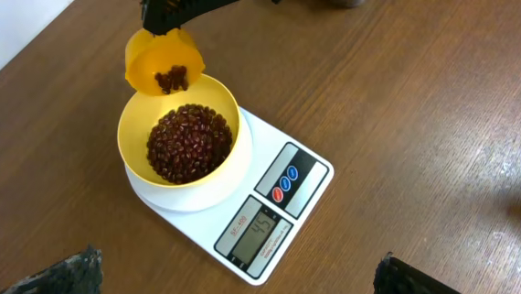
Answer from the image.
Is the white scale at column 302, row 215 leftwards compared to the claw?
Answer:
No
Gripper vs the yellow scoop at column 166, row 60 in the camera picture: move up or move down to point straight at it?
Answer:
Up
how far ahead along the gripper direction is the display at column 256, row 235
Round it.
Answer:
Approximately 7 inches
